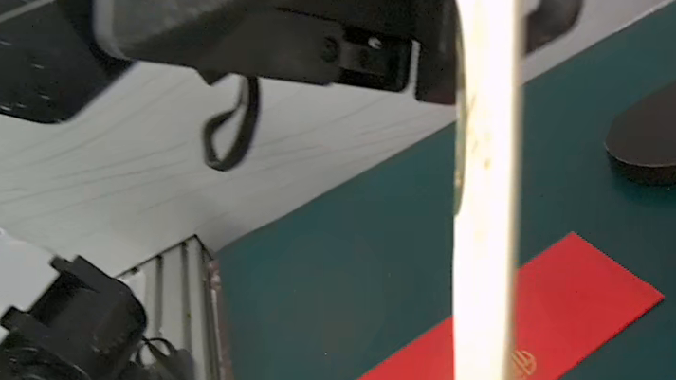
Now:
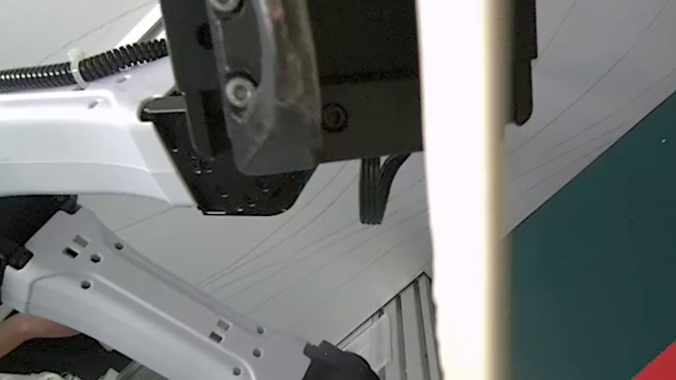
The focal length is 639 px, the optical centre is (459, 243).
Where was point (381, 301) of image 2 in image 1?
[138, 258]
